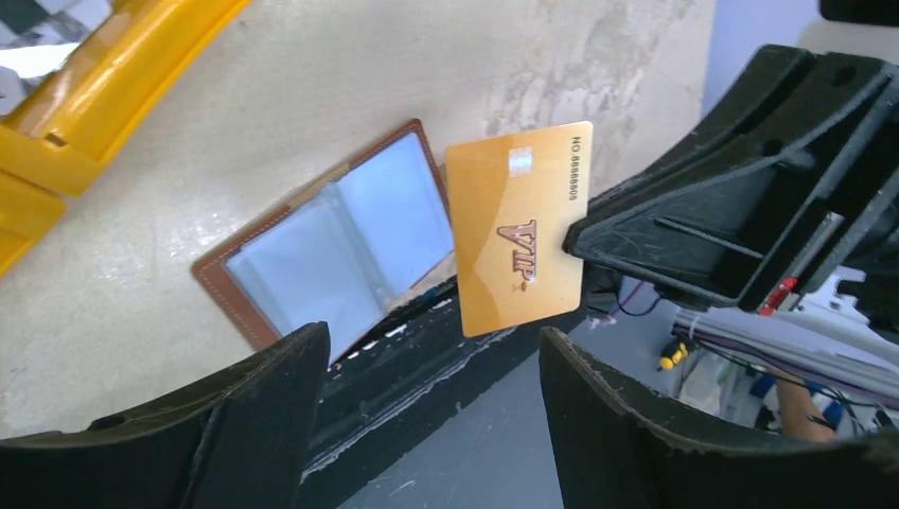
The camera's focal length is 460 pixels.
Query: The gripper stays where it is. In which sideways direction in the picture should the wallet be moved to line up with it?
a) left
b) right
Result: b
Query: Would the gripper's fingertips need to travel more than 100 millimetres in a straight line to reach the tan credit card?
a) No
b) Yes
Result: a
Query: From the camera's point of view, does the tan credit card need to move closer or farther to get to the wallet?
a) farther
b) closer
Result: a
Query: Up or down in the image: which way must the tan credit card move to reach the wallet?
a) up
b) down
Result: b
